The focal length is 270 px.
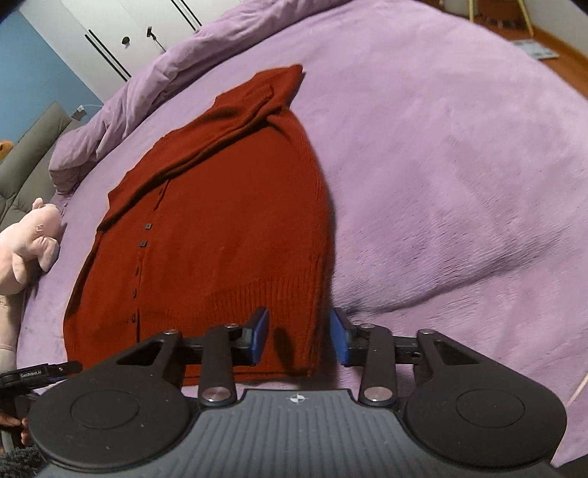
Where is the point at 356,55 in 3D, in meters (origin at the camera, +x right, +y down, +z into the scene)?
(0.089, -0.290, 0.330)

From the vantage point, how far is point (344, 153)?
0.710ft

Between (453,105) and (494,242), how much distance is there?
13.8 centimetres

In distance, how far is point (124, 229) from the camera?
1.208 feet

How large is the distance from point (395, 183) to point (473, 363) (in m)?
0.136

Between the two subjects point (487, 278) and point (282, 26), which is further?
point (282, 26)

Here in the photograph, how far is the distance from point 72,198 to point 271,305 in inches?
53.05

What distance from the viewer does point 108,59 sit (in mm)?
1511

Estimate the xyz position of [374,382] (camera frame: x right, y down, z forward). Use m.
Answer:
(0.019, 0.033, 0.060)

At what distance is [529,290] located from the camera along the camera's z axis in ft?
0.369

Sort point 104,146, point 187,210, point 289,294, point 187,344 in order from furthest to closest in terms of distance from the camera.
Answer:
1. point 104,146
2. point 187,210
3. point 289,294
4. point 187,344

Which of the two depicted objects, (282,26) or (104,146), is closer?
(282,26)

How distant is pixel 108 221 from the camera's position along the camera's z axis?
1.353ft

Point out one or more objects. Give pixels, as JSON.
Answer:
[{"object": "grey padded headboard", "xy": [29, 147]}, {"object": "pink plush toy", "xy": [33, 235]}]

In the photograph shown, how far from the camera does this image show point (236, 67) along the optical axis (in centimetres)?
60.3

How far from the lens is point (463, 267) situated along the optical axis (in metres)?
0.134

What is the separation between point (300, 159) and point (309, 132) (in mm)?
48

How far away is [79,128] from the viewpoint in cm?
96.9
